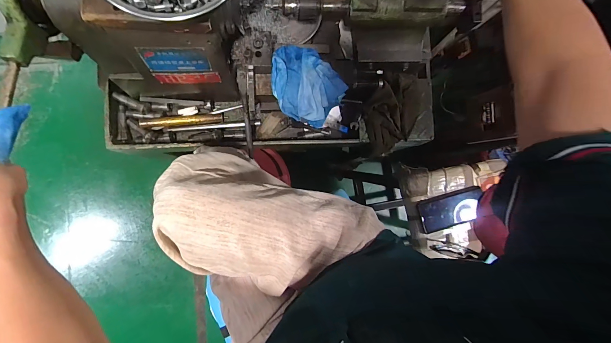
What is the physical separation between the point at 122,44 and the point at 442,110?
39.46 inches

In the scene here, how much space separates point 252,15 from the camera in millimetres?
470

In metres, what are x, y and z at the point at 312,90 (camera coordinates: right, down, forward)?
(0.010, -0.120, 0.430)

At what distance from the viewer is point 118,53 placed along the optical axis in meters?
0.439

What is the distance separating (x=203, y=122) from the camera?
0.616 metres

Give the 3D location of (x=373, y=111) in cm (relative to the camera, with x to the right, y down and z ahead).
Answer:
(14.6, -12.8, 62.0)

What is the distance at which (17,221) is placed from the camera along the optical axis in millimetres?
331

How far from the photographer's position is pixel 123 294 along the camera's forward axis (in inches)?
48.87

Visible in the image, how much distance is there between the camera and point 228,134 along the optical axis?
62.2cm

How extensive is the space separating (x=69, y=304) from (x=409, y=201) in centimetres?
61.2

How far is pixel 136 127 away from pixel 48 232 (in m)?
0.990

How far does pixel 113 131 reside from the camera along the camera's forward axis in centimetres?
59.0

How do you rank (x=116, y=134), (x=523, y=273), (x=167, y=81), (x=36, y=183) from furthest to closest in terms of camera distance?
1. (x=36, y=183)
2. (x=116, y=134)
3. (x=167, y=81)
4. (x=523, y=273)

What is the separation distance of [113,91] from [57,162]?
2.867 ft

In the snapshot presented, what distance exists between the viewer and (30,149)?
3.779ft

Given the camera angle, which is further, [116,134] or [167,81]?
[116,134]

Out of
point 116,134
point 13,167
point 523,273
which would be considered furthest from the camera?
point 116,134

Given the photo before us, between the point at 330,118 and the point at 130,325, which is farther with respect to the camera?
the point at 130,325

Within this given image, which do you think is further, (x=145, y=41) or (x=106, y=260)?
(x=106, y=260)

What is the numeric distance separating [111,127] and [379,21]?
546 millimetres

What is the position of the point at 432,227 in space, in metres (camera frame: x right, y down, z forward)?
(0.285, 0.125, 0.651)

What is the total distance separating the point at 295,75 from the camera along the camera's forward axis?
43.1 cm

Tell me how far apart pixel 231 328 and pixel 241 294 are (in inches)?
2.96
